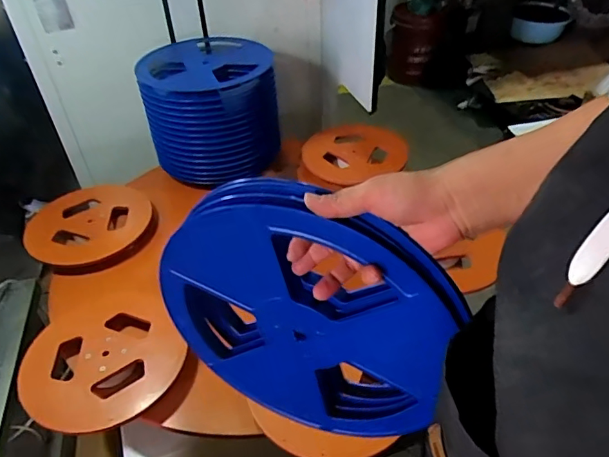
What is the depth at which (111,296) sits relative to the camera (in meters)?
0.94

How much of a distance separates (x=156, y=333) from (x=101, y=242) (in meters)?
0.32

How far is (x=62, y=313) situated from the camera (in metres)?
0.93

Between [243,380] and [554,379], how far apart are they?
1.450 feet

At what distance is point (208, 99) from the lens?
108.8 centimetres

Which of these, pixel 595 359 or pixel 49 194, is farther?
pixel 49 194

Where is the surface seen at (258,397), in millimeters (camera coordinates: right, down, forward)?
(-57, 209, 606)

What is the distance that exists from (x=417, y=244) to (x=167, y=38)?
1256 mm

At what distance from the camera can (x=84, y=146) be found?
1.42 m

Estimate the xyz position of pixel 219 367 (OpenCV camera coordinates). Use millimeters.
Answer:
(-104, 169, 599)

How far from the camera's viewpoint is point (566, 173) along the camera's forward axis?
260 mm

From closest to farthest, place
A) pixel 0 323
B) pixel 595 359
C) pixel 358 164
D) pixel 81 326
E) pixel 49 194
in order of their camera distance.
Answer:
1. pixel 595 359
2. pixel 81 326
3. pixel 0 323
4. pixel 358 164
5. pixel 49 194

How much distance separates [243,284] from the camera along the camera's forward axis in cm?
48.4

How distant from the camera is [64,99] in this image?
4.406 feet

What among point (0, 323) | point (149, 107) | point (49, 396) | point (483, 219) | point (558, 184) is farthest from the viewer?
point (149, 107)

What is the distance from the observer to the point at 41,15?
1221 millimetres

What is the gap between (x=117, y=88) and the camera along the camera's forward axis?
1394 mm

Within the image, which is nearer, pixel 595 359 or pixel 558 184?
pixel 595 359

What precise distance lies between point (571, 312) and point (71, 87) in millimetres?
1410

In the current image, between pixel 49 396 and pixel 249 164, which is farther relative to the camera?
pixel 249 164

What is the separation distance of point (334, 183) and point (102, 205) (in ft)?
1.84

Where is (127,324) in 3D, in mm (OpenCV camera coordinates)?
(-327, 178, 907)

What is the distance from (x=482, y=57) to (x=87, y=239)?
2.18m
